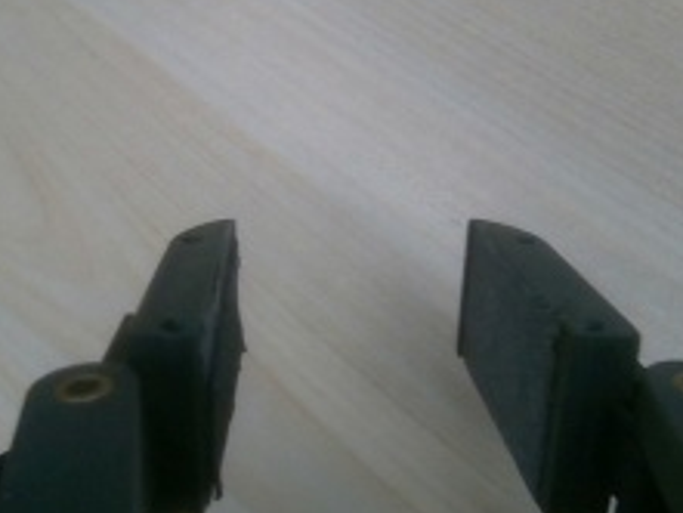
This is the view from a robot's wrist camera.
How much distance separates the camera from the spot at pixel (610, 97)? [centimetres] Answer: 13.6 cm.
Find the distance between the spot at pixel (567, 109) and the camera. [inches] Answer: 5.4 in.
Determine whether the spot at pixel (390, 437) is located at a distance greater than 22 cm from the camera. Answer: No.
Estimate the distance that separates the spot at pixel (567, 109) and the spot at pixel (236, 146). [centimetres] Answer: 6.9 cm.
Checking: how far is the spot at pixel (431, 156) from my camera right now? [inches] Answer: 5.4 in.
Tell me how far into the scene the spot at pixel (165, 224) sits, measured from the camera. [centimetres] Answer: 14.3 cm.
